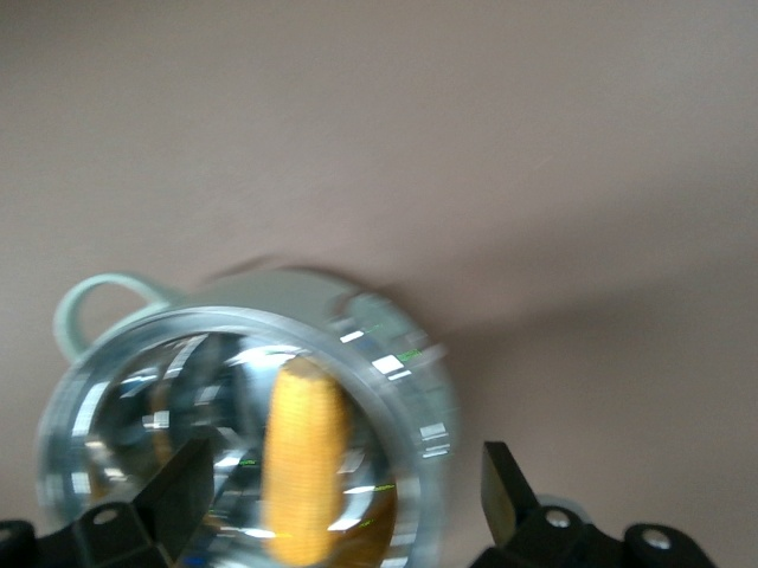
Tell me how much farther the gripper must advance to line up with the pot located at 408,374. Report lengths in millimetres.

I'd say 109 millimetres.

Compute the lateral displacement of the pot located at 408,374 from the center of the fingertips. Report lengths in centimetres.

Around 2.7 centimetres to the right.

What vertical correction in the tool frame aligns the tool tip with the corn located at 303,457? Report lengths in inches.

Go 2.0 inches down.

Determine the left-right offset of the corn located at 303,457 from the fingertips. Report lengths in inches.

1.3 inches to the left, roughly.

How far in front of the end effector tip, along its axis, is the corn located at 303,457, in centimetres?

Roughly 9.8 centimetres ahead of the tips.

